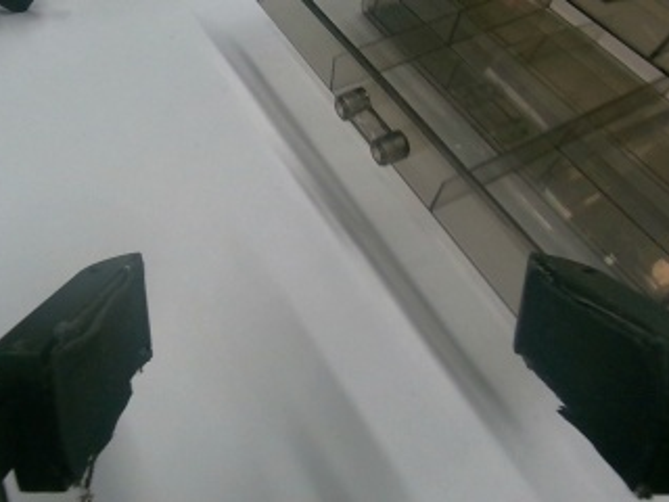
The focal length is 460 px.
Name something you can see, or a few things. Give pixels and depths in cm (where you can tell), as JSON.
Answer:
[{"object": "pulled-out drawer", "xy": [519, 178], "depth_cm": 22.5}, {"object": "small clear bar handle", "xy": [373, 126]}]

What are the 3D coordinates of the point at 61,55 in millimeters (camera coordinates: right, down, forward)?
(-140, -101, 221)

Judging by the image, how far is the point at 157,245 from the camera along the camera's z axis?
18.0 centimetres

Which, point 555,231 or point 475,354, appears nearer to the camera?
point 475,354

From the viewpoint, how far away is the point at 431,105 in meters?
0.25

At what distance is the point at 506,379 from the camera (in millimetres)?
182

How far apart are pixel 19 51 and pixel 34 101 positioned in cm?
3.8

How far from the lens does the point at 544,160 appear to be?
0.23 meters

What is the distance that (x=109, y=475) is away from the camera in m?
0.14

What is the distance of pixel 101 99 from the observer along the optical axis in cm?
21.2

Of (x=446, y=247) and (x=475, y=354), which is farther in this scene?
(x=446, y=247)

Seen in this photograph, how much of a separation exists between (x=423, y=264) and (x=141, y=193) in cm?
12.6

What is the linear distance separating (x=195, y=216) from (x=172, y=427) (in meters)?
0.09

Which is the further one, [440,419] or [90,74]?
[90,74]

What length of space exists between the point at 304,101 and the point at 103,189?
0.11 meters

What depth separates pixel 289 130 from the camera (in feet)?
0.74

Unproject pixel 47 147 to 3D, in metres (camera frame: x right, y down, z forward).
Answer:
(-0.129, -0.047, 0.192)

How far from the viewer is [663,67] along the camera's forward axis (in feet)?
0.57
